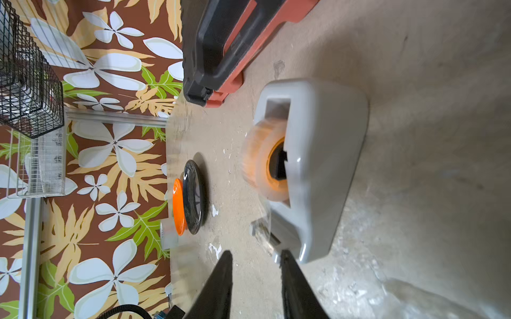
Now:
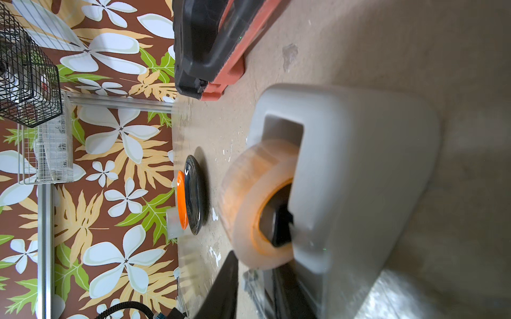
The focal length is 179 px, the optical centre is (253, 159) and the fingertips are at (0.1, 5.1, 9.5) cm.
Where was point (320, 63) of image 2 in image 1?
[300, 72]
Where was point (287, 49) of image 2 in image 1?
[277, 63]
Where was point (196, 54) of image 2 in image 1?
[207, 68]
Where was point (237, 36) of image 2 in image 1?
[240, 55]
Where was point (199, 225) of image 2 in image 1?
[199, 224]
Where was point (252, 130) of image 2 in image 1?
[257, 113]
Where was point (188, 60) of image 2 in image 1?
[200, 72]
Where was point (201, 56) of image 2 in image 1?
[210, 70]
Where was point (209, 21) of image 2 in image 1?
[216, 44]
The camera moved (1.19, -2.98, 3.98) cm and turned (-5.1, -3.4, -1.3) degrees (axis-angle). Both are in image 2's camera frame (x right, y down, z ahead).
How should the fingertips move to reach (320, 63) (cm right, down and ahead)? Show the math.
Same point in image 1: (300, 72)
Lens distortion: small, but non-square pixels can throw off triangulation
Depth by eye ≈ 10.8 cm
Right of the camera ≈ 4.0 cm
Down from the camera ≈ -5.4 cm
Offset = (right, down, depth) - fingertips = (4.0, -5.4, 10.8) - (0.1, 5.1, 9.5) = (3.9, -10.5, 1.3) cm
Between the fingers? no
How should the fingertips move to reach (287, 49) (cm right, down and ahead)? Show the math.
Same point in image 1: (277, 63)
Lens distortion: small
Corrected for the turn = (277, 63) rotated by (5.1, 3.4, 1.3) degrees = (292, 41)
Shift in y = 41 - 49 = -8 px, too small to triangulate
Depth by eye ≈ 13.2 cm
Right of the camera ≈ 2.5 cm
Down from the camera ≈ -7.6 cm
Offset = (right, down, depth) - fingertips = (2.5, -7.6, 13.2) - (0.1, 5.1, 9.5) = (2.4, -12.7, 3.7) cm
Between the fingers? no
